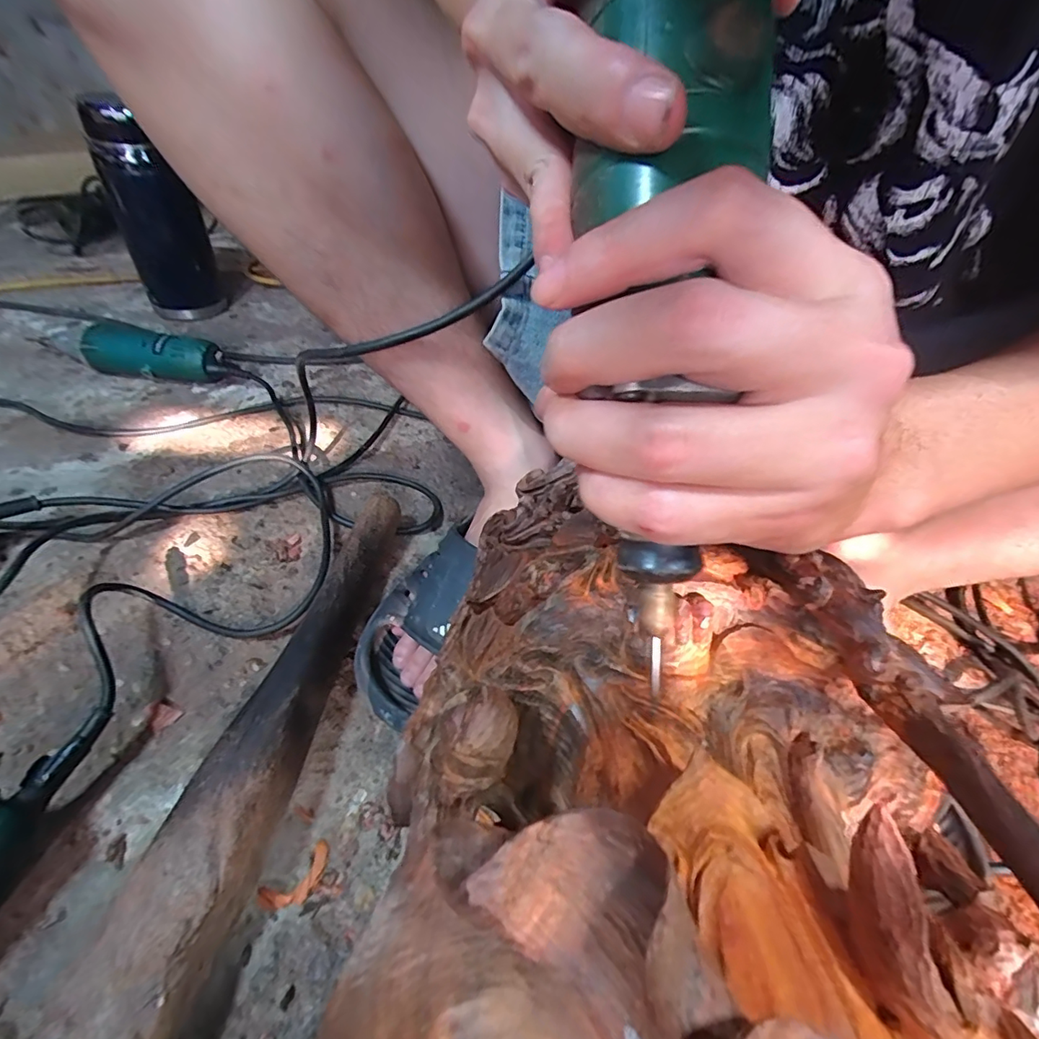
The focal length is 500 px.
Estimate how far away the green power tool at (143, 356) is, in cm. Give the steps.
Edge pixels: (79, 345), (224, 371)
Real size across the line of sight ≈ 17.4 cm
Apparent size = √((224 - 79)² + (371 - 345)²) = 147 px
Distance from the camera = focal length × real size / apparent size = 500 × 17.4 / 147 = 59.2 cm
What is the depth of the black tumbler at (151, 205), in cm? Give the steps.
Edge pixels: (109, 94), (200, 320)
Real size across the line of sight ≈ 33.9 cm
Apparent size = √((200 - 109)² + (320 - 94)²) = 244 px
Distance from the camera = focal length × real size / apparent size = 500 × 33.9 / 244 = 69.5 cm
